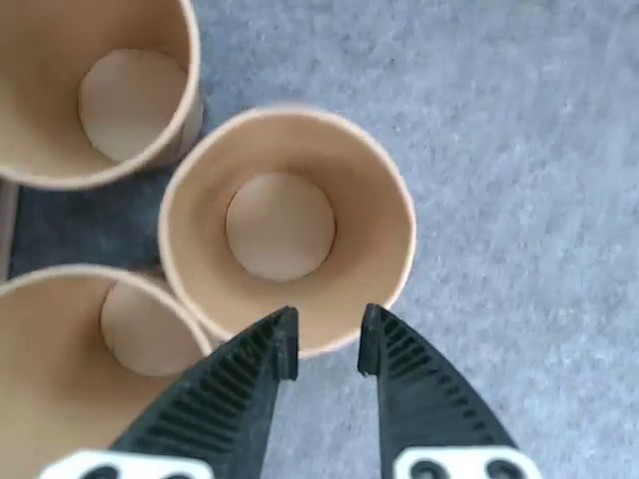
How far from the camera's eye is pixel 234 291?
0.584ft

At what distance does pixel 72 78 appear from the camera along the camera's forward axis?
0.614ft

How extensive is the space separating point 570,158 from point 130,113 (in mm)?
221

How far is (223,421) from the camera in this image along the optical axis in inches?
3.37

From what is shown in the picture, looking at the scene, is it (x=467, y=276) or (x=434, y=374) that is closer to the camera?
(x=434, y=374)

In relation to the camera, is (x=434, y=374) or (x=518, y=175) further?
(x=518, y=175)

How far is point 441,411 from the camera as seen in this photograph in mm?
88

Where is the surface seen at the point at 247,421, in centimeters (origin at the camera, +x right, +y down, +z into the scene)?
(-1.6, 3.5, 8.7)

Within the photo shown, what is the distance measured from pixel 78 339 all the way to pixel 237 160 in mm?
102

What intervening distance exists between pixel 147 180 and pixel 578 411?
10.15 inches

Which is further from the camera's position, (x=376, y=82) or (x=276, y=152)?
(x=376, y=82)

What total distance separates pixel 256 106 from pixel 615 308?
0.22m

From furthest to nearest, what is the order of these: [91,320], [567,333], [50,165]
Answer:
1. [567,333]
2. [91,320]
3. [50,165]

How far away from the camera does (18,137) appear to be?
14.2cm

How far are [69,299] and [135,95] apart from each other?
9.2cm

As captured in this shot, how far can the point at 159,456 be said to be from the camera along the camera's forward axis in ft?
0.25

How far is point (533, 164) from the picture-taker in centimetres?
23.8

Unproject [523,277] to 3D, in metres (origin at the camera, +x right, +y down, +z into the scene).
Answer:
(0.103, 0.020, 0.241)

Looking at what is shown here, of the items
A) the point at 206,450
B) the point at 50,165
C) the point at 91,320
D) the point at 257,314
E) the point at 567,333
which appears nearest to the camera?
the point at 206,450

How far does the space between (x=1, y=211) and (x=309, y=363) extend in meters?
0.15

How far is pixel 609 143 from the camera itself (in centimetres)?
24.4

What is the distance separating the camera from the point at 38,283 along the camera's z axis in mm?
139

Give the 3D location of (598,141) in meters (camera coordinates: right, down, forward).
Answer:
(0.144, -0.053, 0.243)
